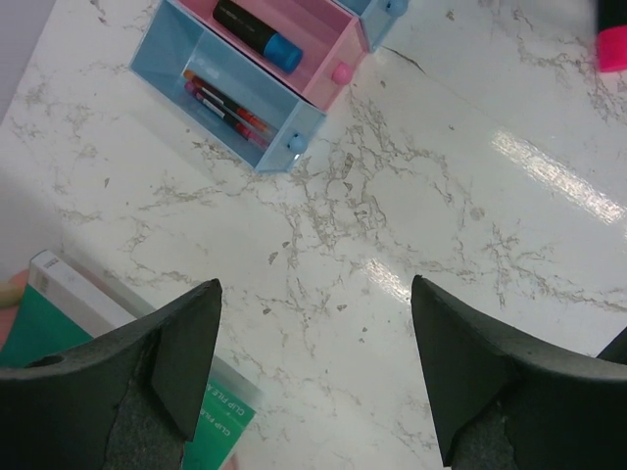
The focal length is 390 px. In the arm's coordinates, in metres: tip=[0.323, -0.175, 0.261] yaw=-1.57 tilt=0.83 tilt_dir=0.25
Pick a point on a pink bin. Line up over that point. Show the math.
Pink bin: pixel (327, 33)
Going straight down, the gripper lands at: (382, 235)
Error right in the image ≈ -0.053 m
Error up in the image ≈ 0.201 m
Image right, in the arm's axes = (cos(yaw), sin(yaw)) = (cos(-1.57), sin(-1.57)) = (0.001, -1.000)
Image up, in the arm's axes = (-sin(yaw), cos(yaw)) = (1.000, 0.001)
Move = error right * image right + error up * image up = -0.053 * (0.001, -1.000) + 0.201 * (1.000, 0.001) = (0.201, 0.053) m
Goal = tip + move = (0.323, -0.175) + (0.201, 0.053) = (0.524, -0.122) m
Distance to move = sqrt(0.201^2 + 0.053^2) = 0.208 m
Lined up before moving (within 0.02 m)? 0.208 >= 0.02, so no
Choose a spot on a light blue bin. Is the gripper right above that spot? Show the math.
Light blue bin: pixel (177, 43)
Going straight down, the gripper lands at: (382, 235)
Error right in the image ≈ -0.203 m
Error up in the image ≈ 0.197 m
Image right, in the arm's axes = (cos(yaw), sin(yaw)) = (cos(-1.57), sin(-1.57)) = (0.001, -1.000)
Image up, in the arm's axes = (-sin(yaw), cos(yaw)) = (1.000, 0.001)
Move = error right * image right + error up * image up = -0.203 * (0.001, -1.000) + 0.197 * (1.000, 0.001) = (0.197, 0.203) m
Goal = tip + move = (0.323, -0.175) + (0.197, 0.203) = (0.520, 0.028) m
Distance to move = sqrt(0.197^2 + 0.203^2) = 0.283 m
Lined up (within 0.02 m)? 0.283 >= 0.02, so no
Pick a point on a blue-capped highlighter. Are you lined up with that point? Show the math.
Blue-capped highlighter: pixel (262, 38)
Going straight down, the gripper lands at: (382, 235)
Error right in the image ≈ -0.116 m
Error up in the image ≈ 0.196 m
Image right, in the arm's axes = (cos(yaw), sin(yaw)) = (cos(-1.57), sin(-1.57)) = (0.001, -1.000)
Image up, in the arm's axes = (-sin(yaw), cos(yaw)) = (1.000, 0.001)
Move = error right * image right + error up * image up = -0.116 * (0.001, -1.000) + 0.196 * (1.000, 0.001) = (0.196, 0.116) m
Goal = tip + move = (0.323, -0.175) + (0.196, 0.116) = (0.519, -0.059) m
Distance to move = sqrt(0.196^2 + 0.116^2) = 0.228 m
Lined up (within 0.02 m)? 0.228 >= 0.02, so no
